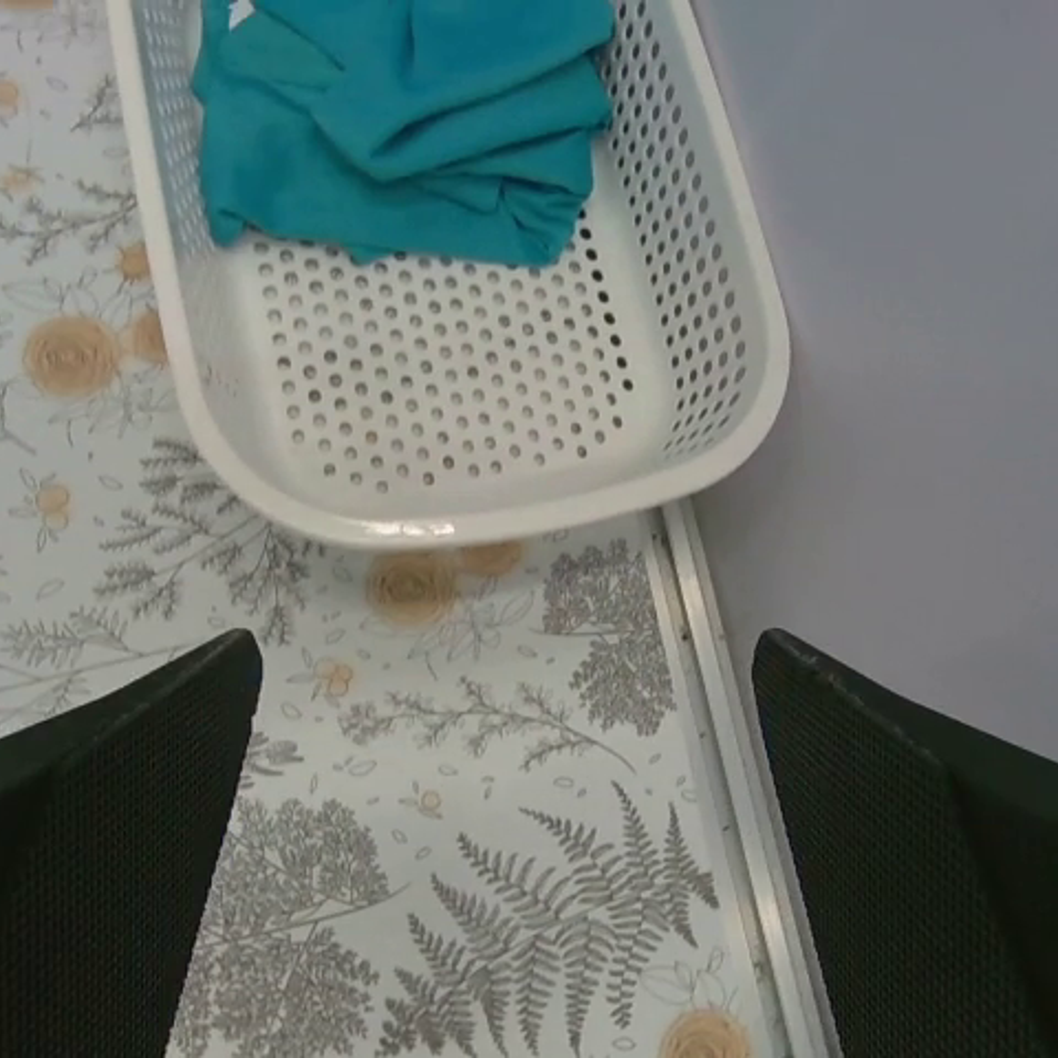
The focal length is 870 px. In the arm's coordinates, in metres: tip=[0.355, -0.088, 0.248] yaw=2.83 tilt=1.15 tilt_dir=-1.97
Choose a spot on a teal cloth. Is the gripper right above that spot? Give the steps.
Teal cloth: pixel (371, 126)
Where the gripper would land: (407, 726)
Error right in the picture: about -0.028 m
Error up in the picture: about 0.250 m
Picture right, in the arm's axes = (cos(yaw), sin(yaw)) = (cos(2.83), sin(2.83)) = (-0.952, 0.307)
Picture up, in the arm's axes = (-sin(yaw), cos(yaw)) = (-0.307, -0.952)
Move = error right * picture right + error up * picture up = -0.028 * (-0.952, 0.307) + 0.250 * (-0.307, -0.952) = (-0.050, -0.247) m
Target = tip + move = (0.355, -0.088) + (-0.050, -0.247) = (0.305, -0.335) m
Distance to move = sqrt((-0.050)^2 + (-0.247)^2) = 0.252 m
Lined up (within 0.02 m)? 0.252 >= 0.02, so no
